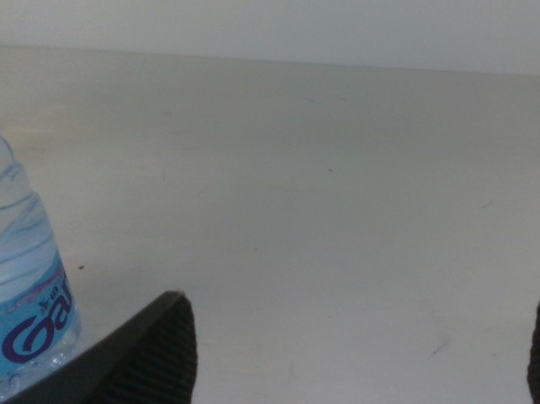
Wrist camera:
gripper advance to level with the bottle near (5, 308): 9.4 centimeters
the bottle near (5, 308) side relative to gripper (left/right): Left
